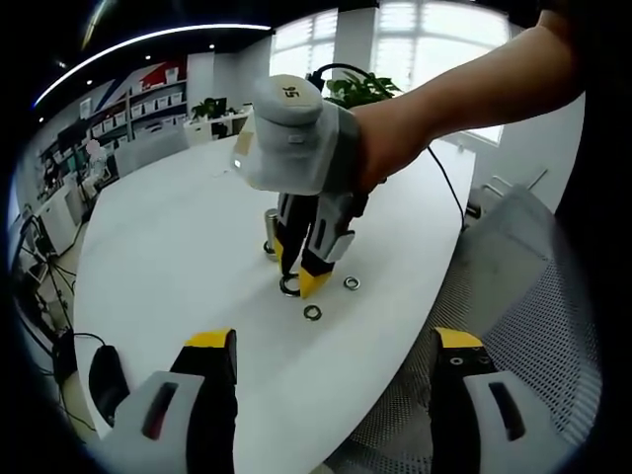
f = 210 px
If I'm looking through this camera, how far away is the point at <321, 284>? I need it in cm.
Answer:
21.3 cm.
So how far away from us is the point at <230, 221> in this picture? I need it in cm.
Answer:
34.0 cm.
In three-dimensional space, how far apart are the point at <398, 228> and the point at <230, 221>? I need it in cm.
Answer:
29.6 cm.
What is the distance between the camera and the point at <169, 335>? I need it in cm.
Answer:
16.7 cm.
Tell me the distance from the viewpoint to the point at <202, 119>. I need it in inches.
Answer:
92.8 in.
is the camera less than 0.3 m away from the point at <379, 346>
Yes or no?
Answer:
Yes.
